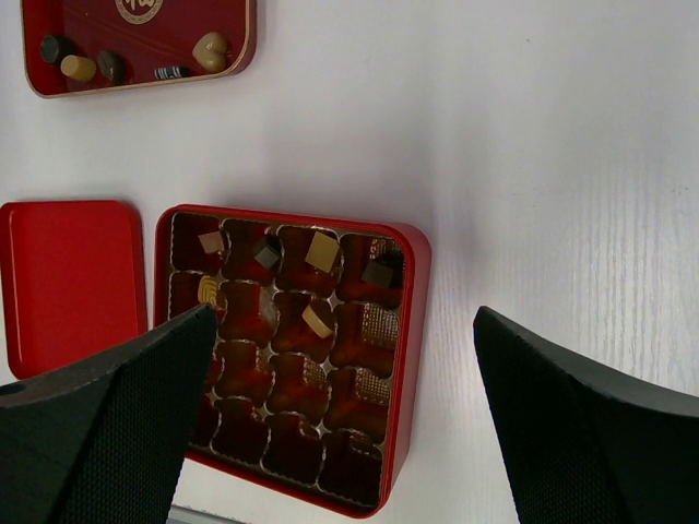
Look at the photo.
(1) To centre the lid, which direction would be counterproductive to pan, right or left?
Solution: right
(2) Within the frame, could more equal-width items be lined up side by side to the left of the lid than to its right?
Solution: no
